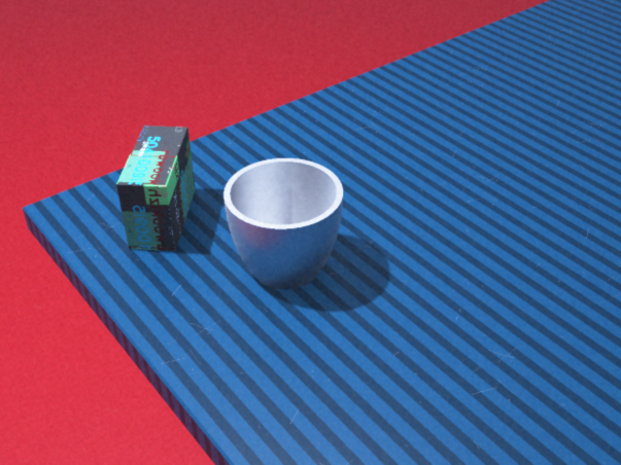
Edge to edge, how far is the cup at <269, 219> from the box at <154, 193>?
~54 millimetres
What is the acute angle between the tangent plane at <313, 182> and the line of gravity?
~4 deg
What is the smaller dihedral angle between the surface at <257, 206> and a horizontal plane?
~79 deg
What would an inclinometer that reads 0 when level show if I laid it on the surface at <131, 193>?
~90 deg
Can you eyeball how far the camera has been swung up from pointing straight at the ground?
~51 deg
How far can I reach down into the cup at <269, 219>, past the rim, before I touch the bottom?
~78 millimetres
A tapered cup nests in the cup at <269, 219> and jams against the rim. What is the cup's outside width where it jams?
~88 millimetres
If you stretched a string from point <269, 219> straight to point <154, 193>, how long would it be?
~104 millimetres
